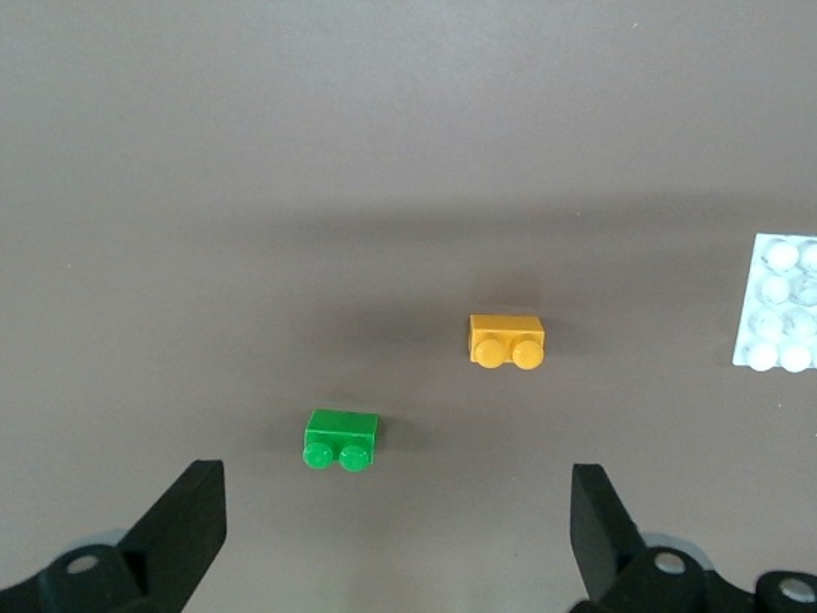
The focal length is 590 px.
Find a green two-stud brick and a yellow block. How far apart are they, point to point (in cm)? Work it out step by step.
Green two-stud brick: pixel (340, 437), depth ≈ 53.2 cm
Yellow block: pixel (499, 339), depth ≈ 50.6 cm
Offset in the image plane ≈ 16.9 cm
Depth offset = 53.2 - 50.6 = 2.6 cm
Straight-line distance = √(offset in the image plane² + depth offset²) = √(16.9² + 2.6²) = 17.1 cm
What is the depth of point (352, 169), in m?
0.508
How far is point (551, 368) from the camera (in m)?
0.557
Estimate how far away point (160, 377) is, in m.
0.557
